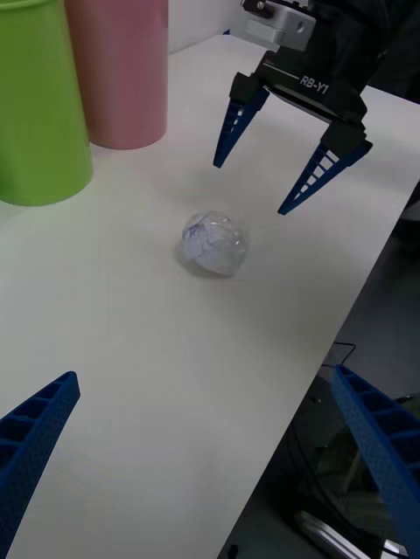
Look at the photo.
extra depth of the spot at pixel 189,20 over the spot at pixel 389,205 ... 270 mm
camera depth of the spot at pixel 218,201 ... 504 mm
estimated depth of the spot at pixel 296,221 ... 496 mm
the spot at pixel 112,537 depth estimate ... 264 mm
